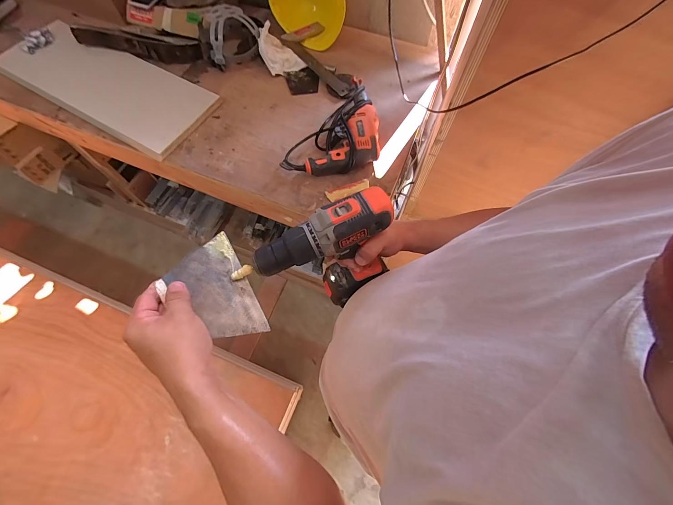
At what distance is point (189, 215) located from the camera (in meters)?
1.340

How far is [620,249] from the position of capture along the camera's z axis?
0.185 meters

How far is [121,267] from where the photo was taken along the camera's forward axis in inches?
59.25

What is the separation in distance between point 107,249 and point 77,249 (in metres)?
0.145

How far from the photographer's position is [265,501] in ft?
0.902

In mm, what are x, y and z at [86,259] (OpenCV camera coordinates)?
(-1229, 35, 1459)

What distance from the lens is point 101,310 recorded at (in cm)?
104.7

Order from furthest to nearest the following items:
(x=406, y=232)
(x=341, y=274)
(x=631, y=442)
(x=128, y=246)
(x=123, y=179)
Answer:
(x=128, y=246) > (x=123, y=179) > (x=341, y=274) > (x=406, y=232) > (x=631, y=442)

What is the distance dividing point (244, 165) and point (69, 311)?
0.857m

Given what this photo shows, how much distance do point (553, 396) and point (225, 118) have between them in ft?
3.034

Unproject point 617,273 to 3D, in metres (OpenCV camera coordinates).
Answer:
(0.166, 0.012, 0.175)

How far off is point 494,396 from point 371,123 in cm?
71.7

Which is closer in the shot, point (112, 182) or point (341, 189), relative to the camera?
point (341, 189)

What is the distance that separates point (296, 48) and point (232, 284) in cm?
86.5

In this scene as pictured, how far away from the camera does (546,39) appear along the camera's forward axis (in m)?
0.419

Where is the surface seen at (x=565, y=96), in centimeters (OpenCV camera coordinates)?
(36.6, -24.9, 47.4)

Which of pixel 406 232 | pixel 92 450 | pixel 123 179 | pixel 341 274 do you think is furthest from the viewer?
pixel 123 179

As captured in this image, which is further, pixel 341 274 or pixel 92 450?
pixel 92 450

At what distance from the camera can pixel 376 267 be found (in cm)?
49.8

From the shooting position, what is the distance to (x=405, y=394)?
9.45 inches

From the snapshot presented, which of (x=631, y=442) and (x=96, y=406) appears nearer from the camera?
(x=631, y=442)

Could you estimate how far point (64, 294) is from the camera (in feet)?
3.518

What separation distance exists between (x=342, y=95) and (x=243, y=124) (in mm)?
303
